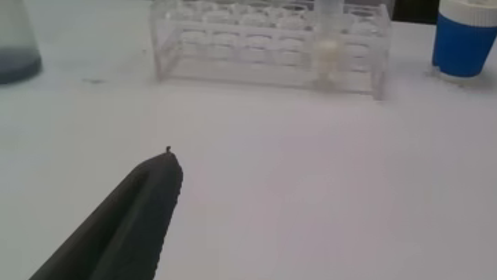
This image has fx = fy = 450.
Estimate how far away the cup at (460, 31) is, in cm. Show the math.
Actual size ≈ 6.3 cm
Opposite edges: (437, 29), (496, 36)
Size in pixels = sqrt((496 - 437)^2 + (36 - 29)^2) = 59 px
Distance from the camera = focal length * actual size / size in pixels = 450 * 6.3 / 59 = 48.1 cm
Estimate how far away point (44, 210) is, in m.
0.313
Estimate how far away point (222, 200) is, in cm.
33.5
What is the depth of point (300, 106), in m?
0.448
